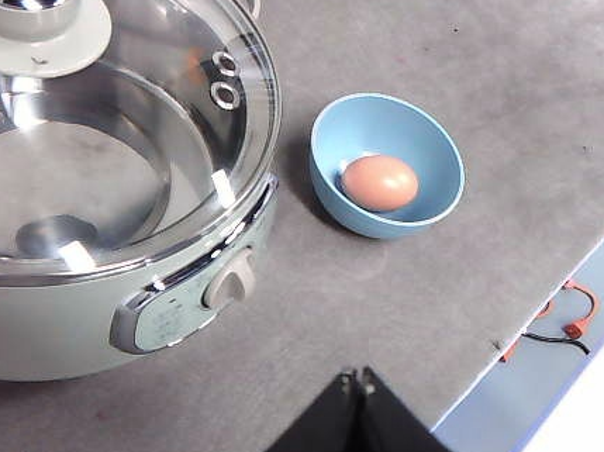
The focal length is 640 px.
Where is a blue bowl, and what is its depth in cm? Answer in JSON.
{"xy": [366, 124], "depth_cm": 49.8}
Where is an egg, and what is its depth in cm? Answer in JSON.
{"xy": [379, 182], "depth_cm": 45.6}
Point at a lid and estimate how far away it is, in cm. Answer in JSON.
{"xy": [103, 133], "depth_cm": 42.2}
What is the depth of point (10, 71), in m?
0.279
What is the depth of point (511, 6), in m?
0.695
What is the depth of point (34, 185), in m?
0.399
